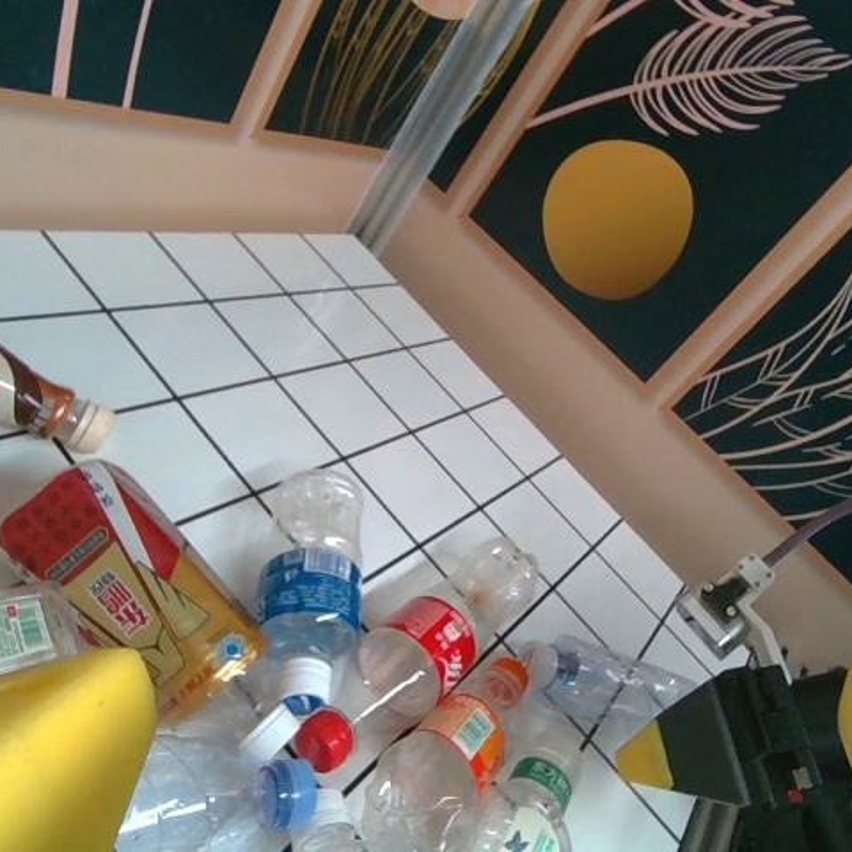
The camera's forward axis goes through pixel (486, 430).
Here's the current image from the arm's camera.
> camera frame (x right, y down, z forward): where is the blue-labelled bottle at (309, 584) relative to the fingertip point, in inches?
(-4.2, 2.3, 12.6)
